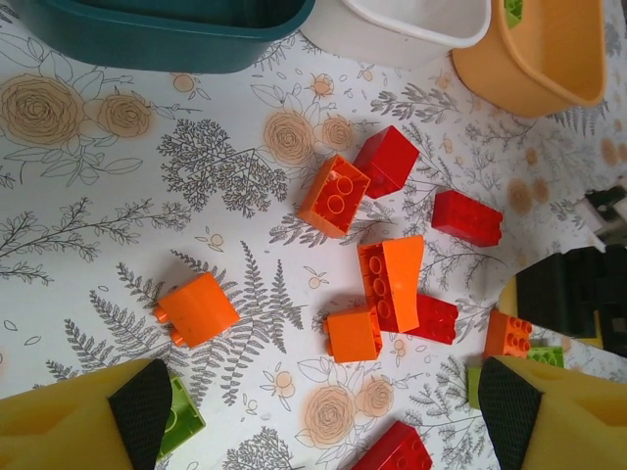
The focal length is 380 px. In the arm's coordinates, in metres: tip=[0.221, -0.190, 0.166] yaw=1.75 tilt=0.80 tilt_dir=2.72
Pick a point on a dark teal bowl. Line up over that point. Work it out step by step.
Dark teal bowl: pixel (194, 36)
Spot straight below the gripper: (203, 339)
Error right in the image ≈ -0.020 m
Error up in the image ≈ 0.147 m
Image right, in the arm's axes = (cos(yaw), sin(yaw)) = (cos(1.75), sin(1.75)) = (-0.178, 0.984)
Image up, in the arm's axes = (-sin(yaw), cos(yaw)) = (-0.984, -0.178)
Move = error right * image right + error up * image up = -0.020 * (-0.178, 0.984) + 0.147 * (-0.984, -0.178) = (-0.141, -0.046) m
Target = tip + move = (0.221, -0.190) + (-0.141, -0.046) = (0.080, -0.236) m
Length of the move = sqrt((-0.141)^2 + (-0.046)^2) = 0.148 m
Already lined up (within 0.02 m)? 0.148 >= 0.02, so no
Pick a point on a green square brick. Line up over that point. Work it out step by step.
Green square brick: pixel (550, 354)
Spot straight below the gripper: (203, 339)
Error right in the image ≈ 0.329 m
Error up in the image ≈ -0.033 m
Image right, in the arm's axes = (cos(yaw), sin(yaw)) = (cos(1.75), sin(1.75)) = (-0.178, 0.984)
Image up, in the arm's axes = (-sin(yaw), cos(yaw)) = (-0.984, -0.178)
Move = error right * image right + error up * image up = 0.329 * (-0.178, 0.984) + (-0.033) * (-0.984, -0.178) = (-0.026, 0.330) m
Target = tip + move = (0.221, -0.190) + (-0.026, 0.330) = (0.195, 0.140) m
Length of the move = sqrt((-0.026)^2 + 0.330^2) = 0.331 m
Already lined up (within 0.02 m)? 0.331 >= 0.02, so no
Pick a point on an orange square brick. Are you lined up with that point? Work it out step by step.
Orange square brick: pixel (507, 332)
Spot straight below the gripper: (203, 339)
Error right in the image ≈ 0.260 m
Error up in the image ≈ -0.008 m
Image right, in the arm's axes = (cos(yaw), sin(yaw)) = (cos(1.75), sin(1.75)) = (-0.178, 0.984)
Image up, in the arm's axes = (-sin(yaw), cos(yaw)) = (-0.984, -0.178)
Move = error right * image right + error up * image up = 0.260 * (-0.178, 0.984) + (-0.008) * (-0.984, -0.178) = (-0.038, 0.257) m
Target = tip + move = (0.221, -0.190) + (-0.038, 0.257) = (0.183, 0.067) m
Length of the move = sqrt((-0.038)^2 + 0.257^2) = 0.260 m
Lined up (within 0.02 m)? 0.260 >= 0.02, so no
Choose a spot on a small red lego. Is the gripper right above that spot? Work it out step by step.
Small red lego: pixel (460, 215)
Spot straight below the gripper: (203, 339)
Error right in the image ≈ 0.208 m
Error up in the image ≈ 0.089 m
Image right, in the arm's axes = (cos(yaw), sin(yaw)) = (cos(1.75), sin(1.75)) = (-0.178, 0.984)
Image up, in the arm's axes = (-sin(yaw), cos(yaw)) = (-0.984, -0.178)
Move = error right * image right + error up * image up = 0.208 * (-0.178, 0.984) + 0.089 * (-0.984, -0.178) = (-0.125, 0.189) m
Target = tip + move = (0.221, -0.190) + (-0.125, 0.189) = (0.096, -0.001) m
Length of the move = sqrt((-0.125)^2 + 0.189^2) = 0.227 m
Lined up (within 0.02 m)? 0.227 >= 0.02, so no
